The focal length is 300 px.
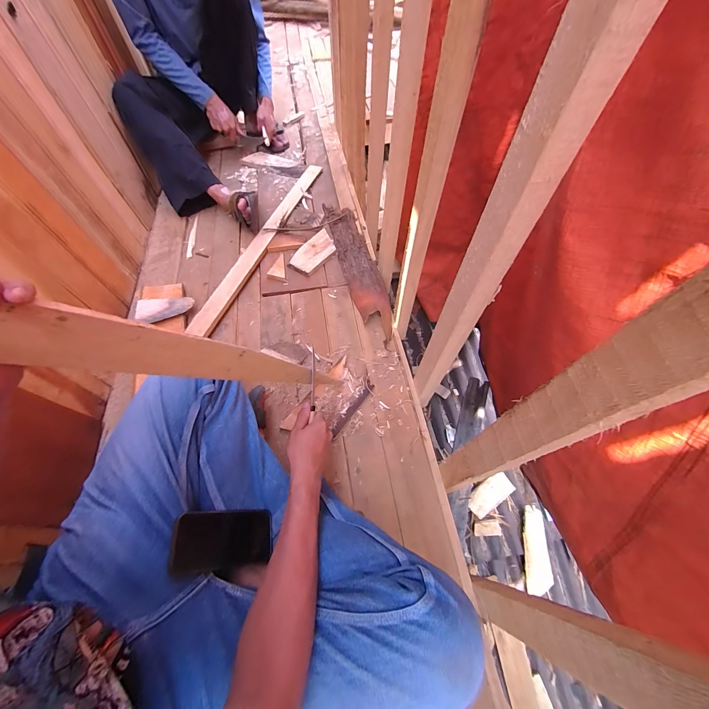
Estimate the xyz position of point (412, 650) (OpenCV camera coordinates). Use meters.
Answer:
(0.063, 0.322, 0.325)

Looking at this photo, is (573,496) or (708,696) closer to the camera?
(708,696)

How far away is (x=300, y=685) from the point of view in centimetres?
30.1

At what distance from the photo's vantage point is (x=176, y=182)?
3.280ft

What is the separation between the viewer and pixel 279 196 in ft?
3.568

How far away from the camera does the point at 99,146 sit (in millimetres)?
825

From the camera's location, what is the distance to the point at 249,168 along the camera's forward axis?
1182 millimetres

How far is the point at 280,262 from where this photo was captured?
90.6 cm

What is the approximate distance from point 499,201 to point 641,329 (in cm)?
19.1

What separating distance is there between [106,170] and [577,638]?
4.389 ft

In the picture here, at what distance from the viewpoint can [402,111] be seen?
576mm

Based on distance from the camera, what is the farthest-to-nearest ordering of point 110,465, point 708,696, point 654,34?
point 110,465 > point 654,34 > point 708,696

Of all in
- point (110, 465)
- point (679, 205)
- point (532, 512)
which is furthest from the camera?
point (532, 512)

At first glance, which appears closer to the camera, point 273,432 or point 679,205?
point 679,205

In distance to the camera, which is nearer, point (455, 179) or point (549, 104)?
point (549, 104)

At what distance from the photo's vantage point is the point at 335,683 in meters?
0.324

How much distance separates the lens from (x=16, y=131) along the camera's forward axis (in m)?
0.598

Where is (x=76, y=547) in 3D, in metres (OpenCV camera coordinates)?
(-0.354, 0.246, 0.380)

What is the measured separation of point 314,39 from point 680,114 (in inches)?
106.29

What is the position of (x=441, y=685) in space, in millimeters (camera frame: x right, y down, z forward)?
(92, 349, 314)

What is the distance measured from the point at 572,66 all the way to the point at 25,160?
37.01 inches

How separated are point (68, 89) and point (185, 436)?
0.941 metres

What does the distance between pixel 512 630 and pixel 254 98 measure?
5.372 feet
